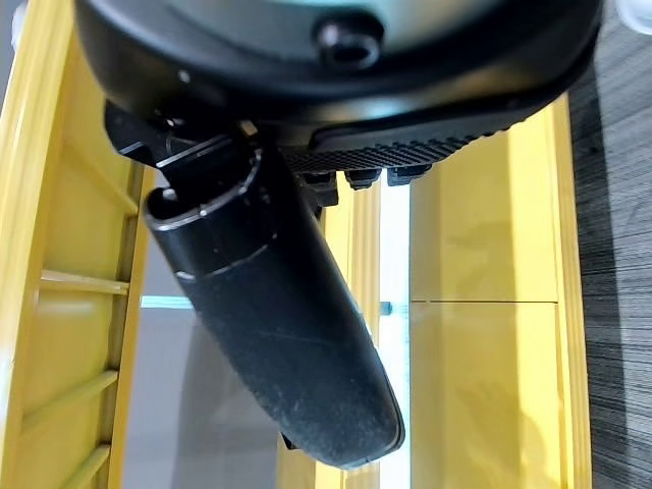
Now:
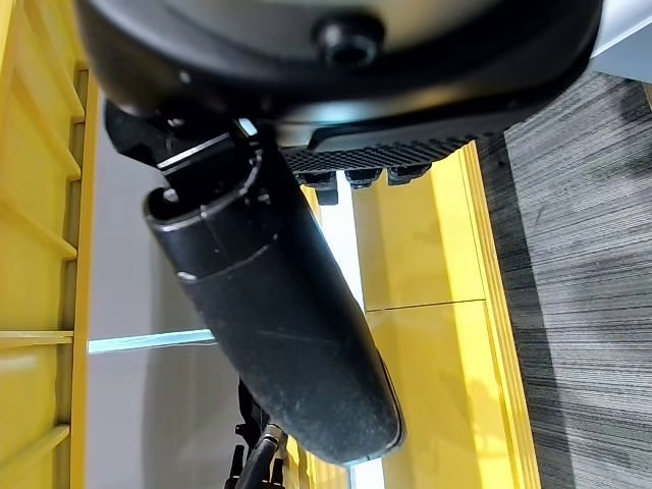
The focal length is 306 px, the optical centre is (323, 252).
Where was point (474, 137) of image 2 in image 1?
on the gripper
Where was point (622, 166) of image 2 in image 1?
out of view
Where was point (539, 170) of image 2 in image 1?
[641, 160]
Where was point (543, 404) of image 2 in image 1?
[605, 428]
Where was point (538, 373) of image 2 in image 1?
[604, 393]
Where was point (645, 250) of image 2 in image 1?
out of view
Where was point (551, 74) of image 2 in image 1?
on the gripper
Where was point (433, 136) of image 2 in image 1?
on the gripper
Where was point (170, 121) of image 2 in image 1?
on the gripper
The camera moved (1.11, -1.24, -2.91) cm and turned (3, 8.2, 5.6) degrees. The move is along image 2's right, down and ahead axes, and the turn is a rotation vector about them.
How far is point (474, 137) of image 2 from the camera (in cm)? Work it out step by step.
In image 1: it moves with the camera, so can't triangulate
Depth by eye ≈ 6.8 cm
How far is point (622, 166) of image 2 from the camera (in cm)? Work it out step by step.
In image 1: out of view, so can't triangulate
Depth by eye ≈ 56.9 cm
